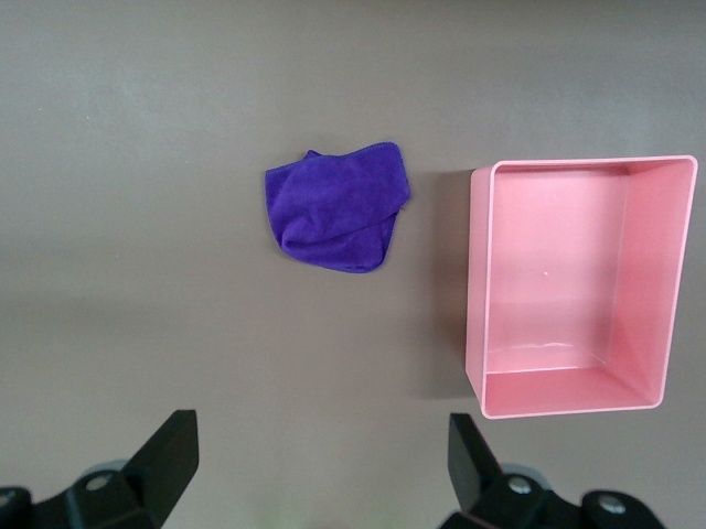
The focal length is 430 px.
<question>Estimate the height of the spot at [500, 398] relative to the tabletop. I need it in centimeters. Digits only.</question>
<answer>6.6</answer>
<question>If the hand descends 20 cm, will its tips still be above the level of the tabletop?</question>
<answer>Yes</answer>
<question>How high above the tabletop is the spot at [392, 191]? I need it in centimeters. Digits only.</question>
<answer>1.5</answer>
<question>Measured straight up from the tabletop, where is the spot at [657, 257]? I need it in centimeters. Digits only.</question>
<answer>6.6</answer>
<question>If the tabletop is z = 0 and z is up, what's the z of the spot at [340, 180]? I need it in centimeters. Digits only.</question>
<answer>2.2</answer>
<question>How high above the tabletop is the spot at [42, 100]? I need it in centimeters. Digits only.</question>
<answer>0.0</answer>
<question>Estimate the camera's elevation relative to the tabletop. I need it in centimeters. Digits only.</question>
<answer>57.4</answer>
